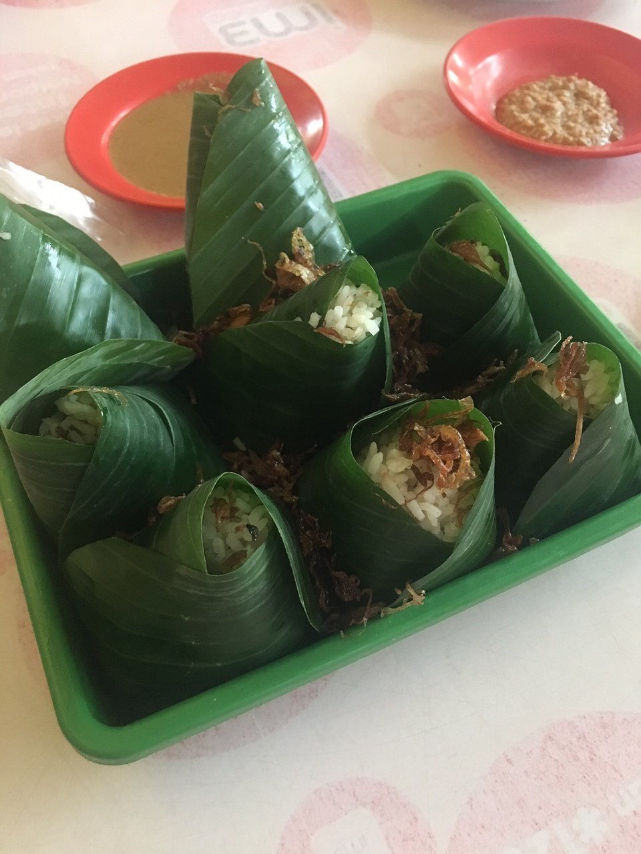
Prompt: From the camera's point of view, which is nearer: the banana leaf wrapper seen at <250, 195> or the round red dish seen at <157, 84>?
Response: the banana leaf wrapper

Prompt: What depth would a depth sensor at the camera report for the dipping sauce in dish seen at <561, 112>? (in inches)
Response: 17.6 inches

Prompt: Roughly how far is the banana leaf wrapper seen at <250, 195> from the round red dish seen at <157, 84> in the actual scene? (in inches)
Response: 6.9 inches

Prompt: For this photo, is the point at <513, 329> or the point at <60, 76> closer to the camera?
Response: the point at <513, 329>

Prompt: need distance the point at <532, 399> to the dipping sauce in dish seen at <561, 112>
(in inches)
Response: 9.3 inches

Prompt: Let me know the depth of the point at <532, 399>. (in inches)
Response: 10.7 inches

Prompt: How far back from the lens is the point at <528, 434>? (in inches)
Response: 10.9 inches

Prompt: What's the 3D distance the point at <60, 76> to the point at <528, 434>? (in inches)
Response: 13.7 inches

